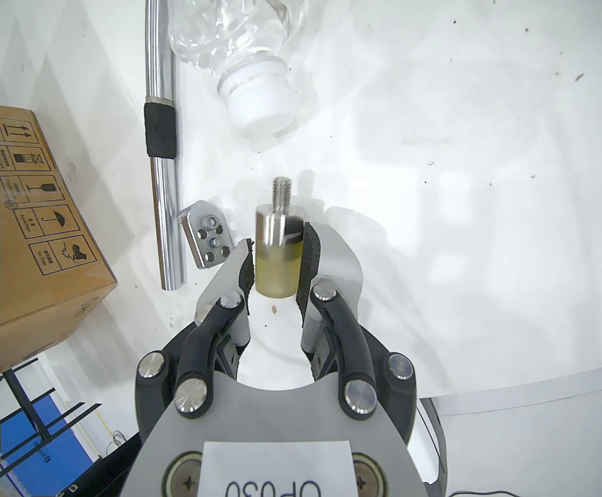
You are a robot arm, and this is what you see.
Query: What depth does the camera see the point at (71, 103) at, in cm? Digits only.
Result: 19.9
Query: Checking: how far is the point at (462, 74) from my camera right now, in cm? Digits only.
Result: 8.7
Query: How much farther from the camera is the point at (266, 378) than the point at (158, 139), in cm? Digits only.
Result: 3.9
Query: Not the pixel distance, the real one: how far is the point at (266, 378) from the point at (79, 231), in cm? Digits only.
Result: 24.9
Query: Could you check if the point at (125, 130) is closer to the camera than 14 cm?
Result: No.
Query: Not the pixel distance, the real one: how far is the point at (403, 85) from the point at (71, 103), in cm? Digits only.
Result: 28.6
